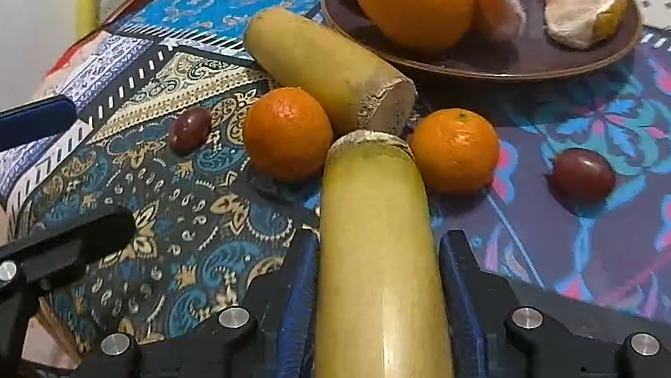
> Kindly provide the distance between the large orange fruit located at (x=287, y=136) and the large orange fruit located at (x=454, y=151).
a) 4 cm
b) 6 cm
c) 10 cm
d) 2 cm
b
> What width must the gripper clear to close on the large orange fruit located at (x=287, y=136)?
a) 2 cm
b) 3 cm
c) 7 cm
b
